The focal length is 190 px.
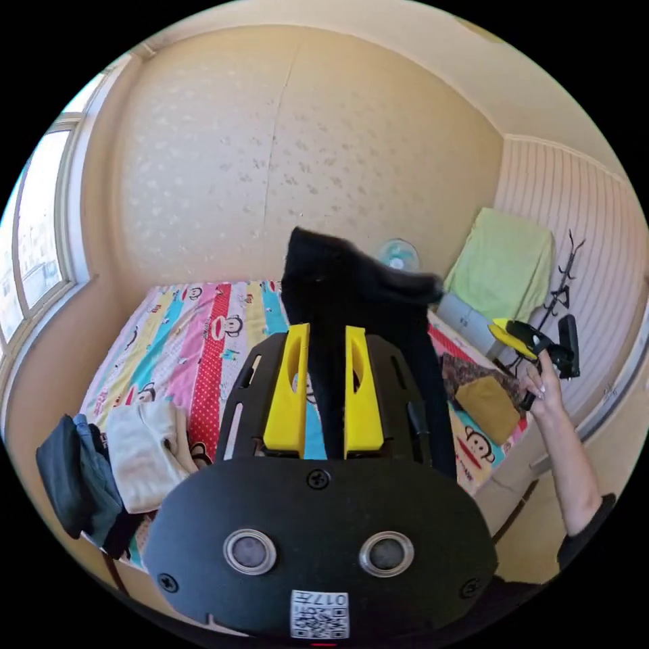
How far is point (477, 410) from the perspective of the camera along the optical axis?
0.663 metres

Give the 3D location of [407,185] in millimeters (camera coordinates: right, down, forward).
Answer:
(757, -1406, 1438)

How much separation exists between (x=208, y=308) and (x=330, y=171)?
141.9cm

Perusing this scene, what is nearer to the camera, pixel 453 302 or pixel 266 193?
pixel 266 193

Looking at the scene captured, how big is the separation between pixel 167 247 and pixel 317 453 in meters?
1.805

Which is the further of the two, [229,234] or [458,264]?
[458,264]

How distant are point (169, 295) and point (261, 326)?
925mm

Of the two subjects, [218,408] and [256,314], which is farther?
[256,314]

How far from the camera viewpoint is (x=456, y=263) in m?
2.073

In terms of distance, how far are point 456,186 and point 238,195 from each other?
89.01 inches

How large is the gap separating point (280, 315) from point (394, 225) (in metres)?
1.431

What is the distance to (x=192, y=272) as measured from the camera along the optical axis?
4.421ft

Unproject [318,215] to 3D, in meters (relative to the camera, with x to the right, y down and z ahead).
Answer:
(-0.088, -0.966, 1.436)

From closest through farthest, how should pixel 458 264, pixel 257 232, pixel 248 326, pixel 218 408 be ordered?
pixel 218 408, pixel 248 326, pixel 257 232, pixel 458 264

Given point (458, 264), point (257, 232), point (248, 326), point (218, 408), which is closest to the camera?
point (218, 408)

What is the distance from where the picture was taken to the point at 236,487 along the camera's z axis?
41 mm

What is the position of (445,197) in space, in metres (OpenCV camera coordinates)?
(1.293, -1.475, 1.568)

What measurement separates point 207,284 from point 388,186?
6.020 ft

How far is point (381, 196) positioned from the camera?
1.461 meters

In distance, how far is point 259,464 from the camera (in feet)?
0.159

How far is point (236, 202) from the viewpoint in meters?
1.176

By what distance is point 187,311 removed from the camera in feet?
3.416

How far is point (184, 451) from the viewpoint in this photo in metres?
0.379
